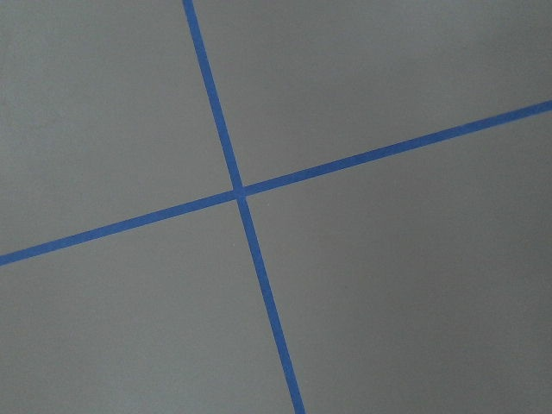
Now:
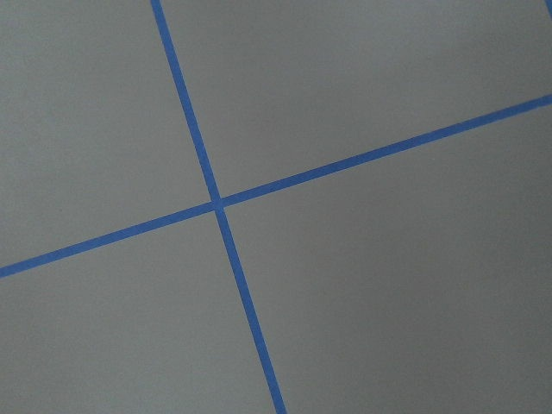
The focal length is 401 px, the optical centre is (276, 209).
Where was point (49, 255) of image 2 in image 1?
[68, 239]
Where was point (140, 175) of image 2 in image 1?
[161, 160]
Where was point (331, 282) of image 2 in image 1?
[353, 276]
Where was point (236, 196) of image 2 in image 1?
[259, 185]
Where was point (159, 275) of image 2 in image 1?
[179, 263]
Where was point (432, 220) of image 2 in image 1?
[460, 216]
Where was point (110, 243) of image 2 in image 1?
[130, 229]
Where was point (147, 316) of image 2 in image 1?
[165, 304]
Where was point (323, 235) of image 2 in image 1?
[347, 229]
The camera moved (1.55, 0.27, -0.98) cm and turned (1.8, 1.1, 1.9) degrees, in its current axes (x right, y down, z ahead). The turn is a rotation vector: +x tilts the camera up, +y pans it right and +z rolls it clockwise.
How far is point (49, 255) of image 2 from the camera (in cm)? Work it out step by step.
Match in image 1: (68, 239)
Lens distortion: small
Without the rotation = (68, 239) rotated by (-1.8, -1.1, -1.9) degrees = (59, 259)
Parallax in x = 59 − 49 = 10 px
Pixels from centre = 59 − 276 = -217 px
Depth = (focal length × move right − pixels from centre × move ahead) / parallax = (401 × 1.55 − (-217) × (-0.98)) / 10 = (621.55 − 212.66) / 10 = 408.89 / 10 = 40.9 cm
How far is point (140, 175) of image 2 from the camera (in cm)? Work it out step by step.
Match in image 1: (161, 160)
Lens distortion: small
Without the rotation = (161, 160) rotated by (-1.8, -1.1, -1.9) degrees = (152, 176)
Parallax in x = 152 − 140 = 12 px
Pixels from centre = 152 − 276 = -124 px
Depth = (focal length × move right − pixels from centre × move ahead) / parallax = (401 × 1.55 − (-124) × (-0.98)) / 12 = (621.55 − 121.52) / 12 = 500.03 / 12 = 41.7 cm
